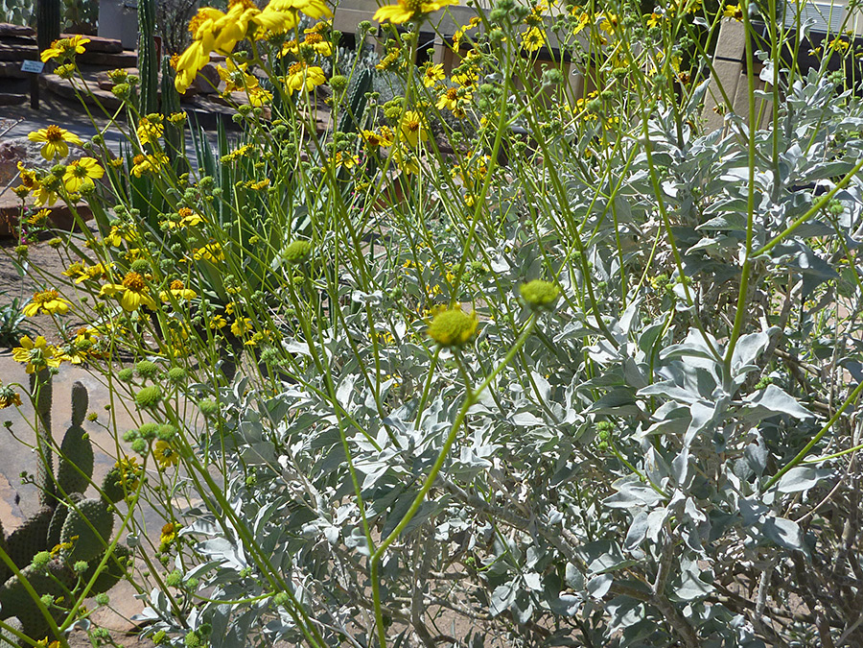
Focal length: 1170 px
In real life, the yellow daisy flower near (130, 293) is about 0.05m long.
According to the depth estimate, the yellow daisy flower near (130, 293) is 0.96m from the camera.
